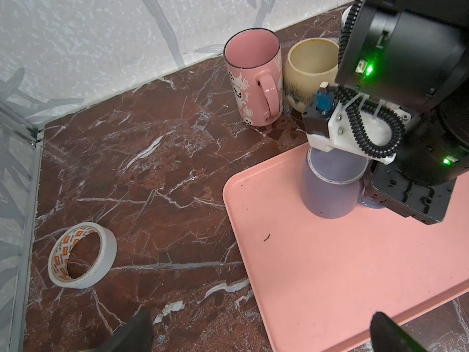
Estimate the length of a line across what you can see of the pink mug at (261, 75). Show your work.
True span ~ 8.0 cm
Edges: (231, 84), (281, 70)
Span in the image = sqrt((281 - 231)**2 + (84 - 70)**2) = 52 px
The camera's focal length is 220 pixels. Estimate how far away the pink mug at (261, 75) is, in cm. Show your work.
Depth = focal length * true span / span in the image = 220 * 8.0 / 52 = 33.8 cm
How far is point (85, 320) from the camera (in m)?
0.322
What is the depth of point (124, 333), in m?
0.080
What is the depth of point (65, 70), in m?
0.479
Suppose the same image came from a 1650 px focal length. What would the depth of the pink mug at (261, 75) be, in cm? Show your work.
Depth = focal length * true span / span in the image = 1650 * 8.0 / 52 = 253.8 cm
